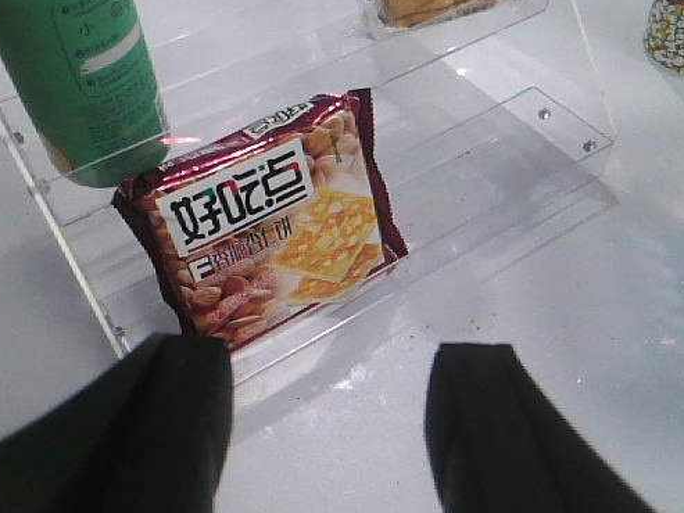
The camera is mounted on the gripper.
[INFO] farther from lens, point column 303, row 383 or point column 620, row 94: Point column 620, row 94.
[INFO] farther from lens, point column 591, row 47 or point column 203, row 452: Point column 591, row 47.
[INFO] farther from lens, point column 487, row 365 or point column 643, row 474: Point column 643, row 474.
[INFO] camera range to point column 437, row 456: 11.0 centimeters.
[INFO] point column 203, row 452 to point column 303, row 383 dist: 31.5 centimeters.
